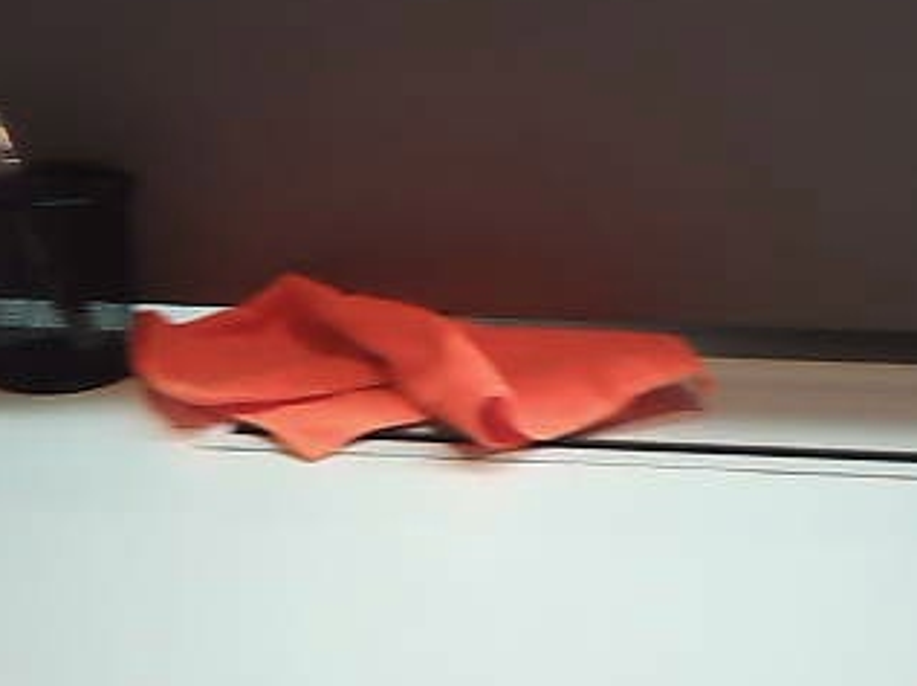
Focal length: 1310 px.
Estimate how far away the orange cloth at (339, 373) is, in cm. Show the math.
True size ~ 27.5 cm
Edge pixels: (132, 341), (630, 420)
Size in the image = sqrt((630 - 132)**2 + (420 - 341)**2) = 504 px
Distance from the camera = focal length * true size / size in the image = 1310 * 27.5 / 504 = 71.5 cm
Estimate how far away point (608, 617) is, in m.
0.49
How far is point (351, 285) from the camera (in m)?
0.75
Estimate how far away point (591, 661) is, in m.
0.46
